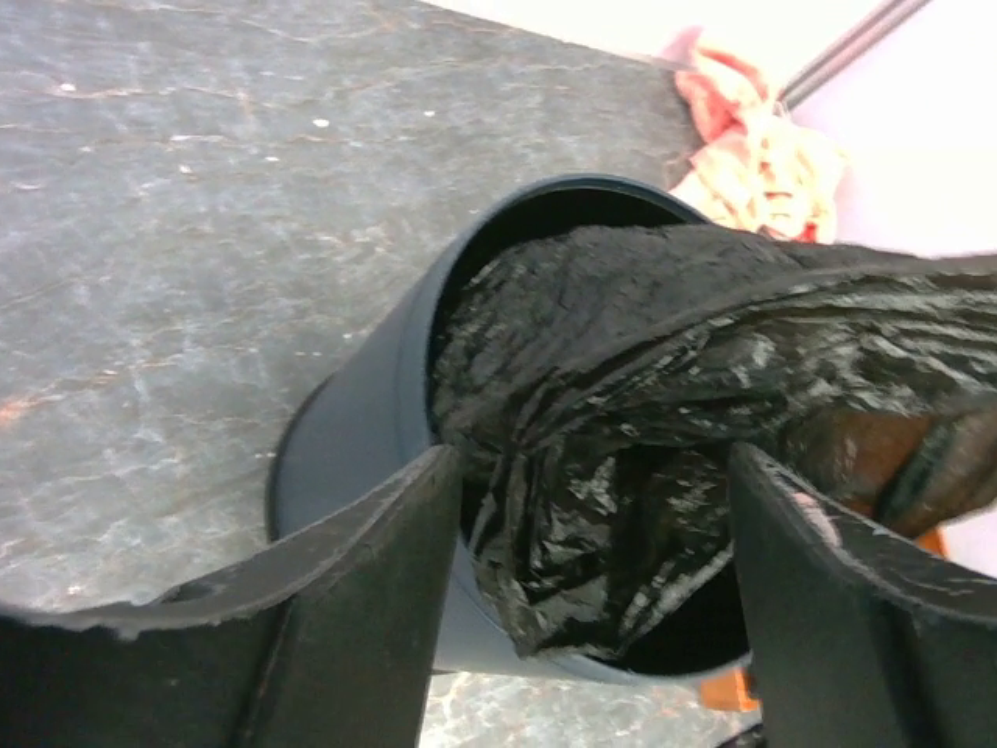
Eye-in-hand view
1. Gust hitting the trash bag at x=980, y=343 on its centre-facing side: would it move left or right in the photo?
[a] left
[b] right
[b] right
2. If this photo were rotated a quarter turn clockwise, which part would the trash bin at x=315, y=476 end up in, top or bottom?
[a] top
[b] bottom
[a] top
